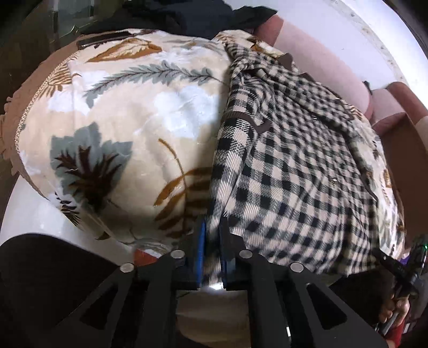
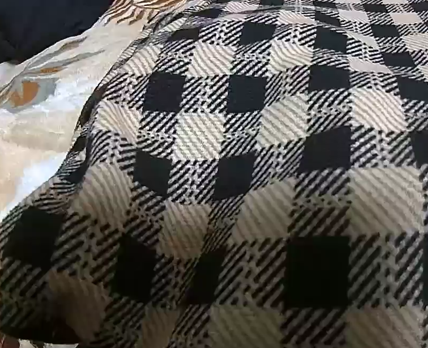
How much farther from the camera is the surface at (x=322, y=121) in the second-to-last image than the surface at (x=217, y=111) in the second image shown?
9.0 inches
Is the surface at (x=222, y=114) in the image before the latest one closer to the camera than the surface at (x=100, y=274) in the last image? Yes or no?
no
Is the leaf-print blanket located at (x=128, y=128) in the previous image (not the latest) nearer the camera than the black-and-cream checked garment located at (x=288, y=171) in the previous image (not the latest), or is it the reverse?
the leaf-print blanket
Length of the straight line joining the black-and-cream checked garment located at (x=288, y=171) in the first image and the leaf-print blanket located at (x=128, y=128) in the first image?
7.9 inches
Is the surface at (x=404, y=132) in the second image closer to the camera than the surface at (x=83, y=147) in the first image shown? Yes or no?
yes
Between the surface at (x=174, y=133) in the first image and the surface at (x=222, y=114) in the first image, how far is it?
3.1 inches
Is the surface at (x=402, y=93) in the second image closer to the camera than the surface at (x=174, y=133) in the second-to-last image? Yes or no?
yes
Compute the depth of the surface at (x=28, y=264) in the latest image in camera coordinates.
2.4 inches
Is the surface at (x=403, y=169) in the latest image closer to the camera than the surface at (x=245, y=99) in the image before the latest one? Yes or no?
yes
